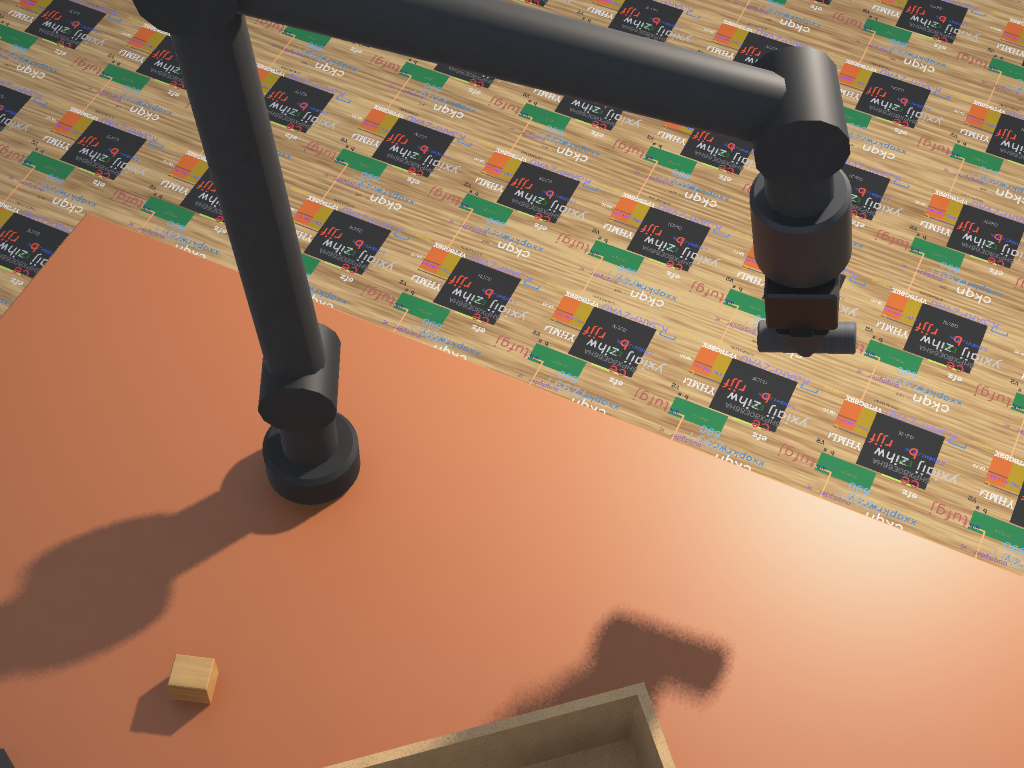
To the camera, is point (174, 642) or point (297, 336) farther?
point (174, 642)

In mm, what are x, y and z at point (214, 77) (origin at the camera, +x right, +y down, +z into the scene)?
(-170, -175, 959)

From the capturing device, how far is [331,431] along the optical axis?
1274 mm

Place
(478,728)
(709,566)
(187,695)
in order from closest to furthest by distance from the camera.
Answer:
1. (478,728)
2. (187,695)
3. (709,566)

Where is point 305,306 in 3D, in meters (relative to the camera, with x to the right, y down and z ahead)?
(-0.142, -0.053, 1.150)

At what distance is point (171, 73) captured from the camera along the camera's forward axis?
2619 millimetres

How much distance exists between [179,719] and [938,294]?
4.906 ft

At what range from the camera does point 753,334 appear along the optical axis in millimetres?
2336

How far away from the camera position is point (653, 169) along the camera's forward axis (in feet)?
8.252

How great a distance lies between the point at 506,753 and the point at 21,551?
0.413m

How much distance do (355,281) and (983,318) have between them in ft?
2.912

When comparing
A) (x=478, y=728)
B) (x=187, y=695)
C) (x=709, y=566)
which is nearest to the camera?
(x=478, y=728)

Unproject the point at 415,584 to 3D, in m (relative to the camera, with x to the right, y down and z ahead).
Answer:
(-0.073, 0.152, 1.273)

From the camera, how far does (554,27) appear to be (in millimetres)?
950

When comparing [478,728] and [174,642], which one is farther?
[174,642]

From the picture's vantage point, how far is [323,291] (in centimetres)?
236.9

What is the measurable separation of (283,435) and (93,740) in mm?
260

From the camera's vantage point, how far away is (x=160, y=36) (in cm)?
266.7

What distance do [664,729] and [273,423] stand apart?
0.360 metres

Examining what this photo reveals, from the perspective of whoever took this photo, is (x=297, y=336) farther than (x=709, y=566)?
No

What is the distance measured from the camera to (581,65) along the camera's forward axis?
0.954 metres

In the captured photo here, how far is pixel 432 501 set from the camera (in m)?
1.316

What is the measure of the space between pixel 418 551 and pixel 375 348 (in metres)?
0.199
